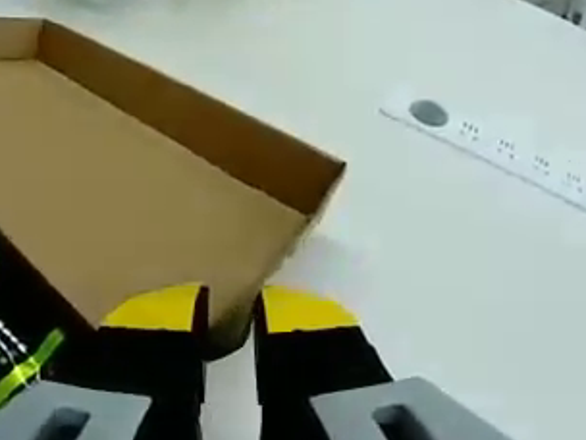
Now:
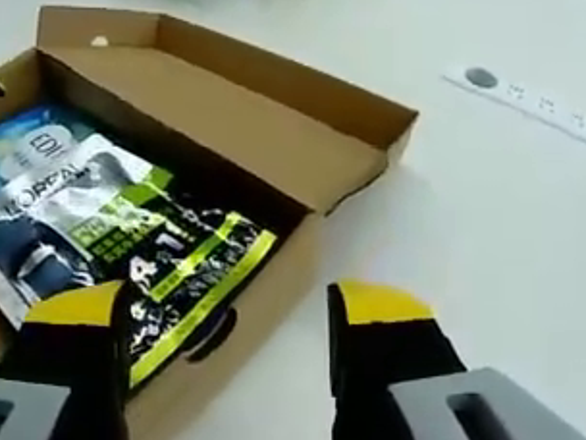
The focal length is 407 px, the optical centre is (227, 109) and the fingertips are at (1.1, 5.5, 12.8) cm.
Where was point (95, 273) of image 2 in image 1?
out of view
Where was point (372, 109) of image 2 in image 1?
[291, 158]
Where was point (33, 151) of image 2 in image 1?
out of view
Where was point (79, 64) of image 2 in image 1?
out of view
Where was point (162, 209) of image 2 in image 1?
out of view
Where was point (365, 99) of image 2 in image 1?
[283, 145]
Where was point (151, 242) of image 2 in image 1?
out of view
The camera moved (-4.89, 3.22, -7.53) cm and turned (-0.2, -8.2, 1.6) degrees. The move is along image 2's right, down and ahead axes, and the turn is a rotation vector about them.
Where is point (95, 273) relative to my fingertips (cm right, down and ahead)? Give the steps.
Match in image 1: out of view, so can't triangulate
Estimated depth: about 18.6 cm
Right of the camera: about -6.7 cm
Down from the camera: about 8.3 cm
Offset = (right, down, depth) - fingertips = (-6.7, 8.3, 18.6) - (1.1, 5.5, 12.8) = (-7.8, 2.8, 5.8) cm
If I closed now, would that point be between the fingertips? no
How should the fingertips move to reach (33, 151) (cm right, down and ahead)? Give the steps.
Match in image 1: out of view, so can't triangulate
Estimated depth: about 30.1 cm
Right of the camera: about -15.7 cm
Down from the camera: about 3.4 cm
Offset = (right, down, depth) - fingertips = (-15.7, 3.4, 30.1) - (1.1, 5.5, 12.8) = (-16.8, -2.1, 17.3) cm
If I closed now, would that point be between the fingertips? no
